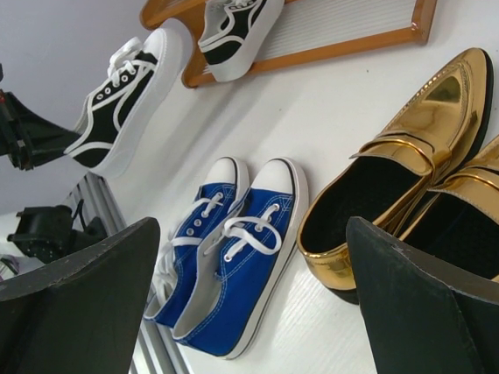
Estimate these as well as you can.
Q: Compared to 4.7 inches, is the black-and-white sneaker at (x=143, y=70) wider? True or false?
A: False.
Q: Estimate the actual length of the black-and-white sneaker at (x=143, y=70). Tell me briefly.
A: Around 9.1 inches long.
